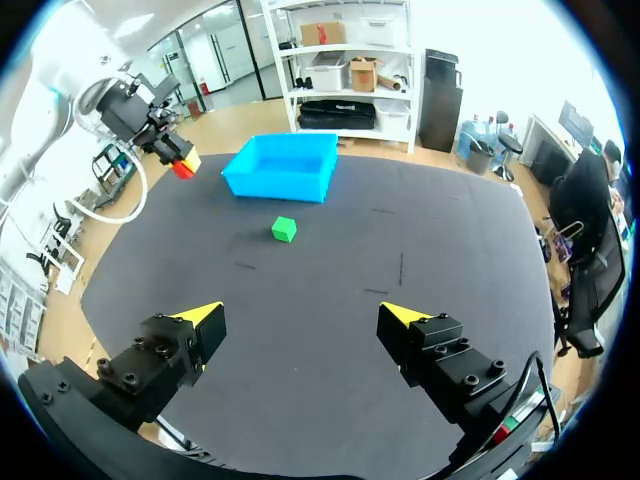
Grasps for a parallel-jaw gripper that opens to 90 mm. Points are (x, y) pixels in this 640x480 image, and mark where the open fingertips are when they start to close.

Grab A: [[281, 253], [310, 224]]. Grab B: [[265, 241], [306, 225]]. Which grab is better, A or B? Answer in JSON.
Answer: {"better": "B", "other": "slips"}

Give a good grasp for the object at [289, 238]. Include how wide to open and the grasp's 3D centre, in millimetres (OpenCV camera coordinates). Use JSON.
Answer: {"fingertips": [[279, 250], [292, 216]], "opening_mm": 79, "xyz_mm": [-40, -2, 380]}

